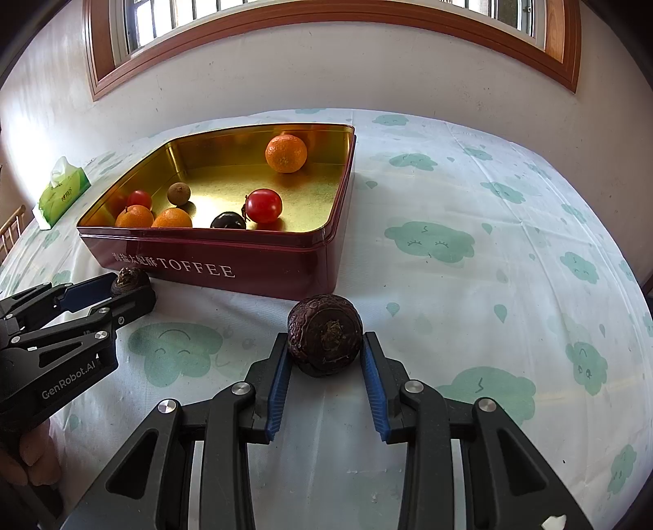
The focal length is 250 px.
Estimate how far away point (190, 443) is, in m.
0.062
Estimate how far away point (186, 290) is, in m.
0.153
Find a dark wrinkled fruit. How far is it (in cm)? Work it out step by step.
Position in the image: (325, 326)
Edge pixels: (325, 294), (325, 375)
Size in the image = 375 - 294 = 81 px
Actual size: about 3.7 cm
Depth = focal length * actual size / size in the image = 250 * 3.7 / 81 = 11.4 cm
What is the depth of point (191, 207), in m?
0.217
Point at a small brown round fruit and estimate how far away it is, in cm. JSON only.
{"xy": [178, 192], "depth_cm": 20.6}
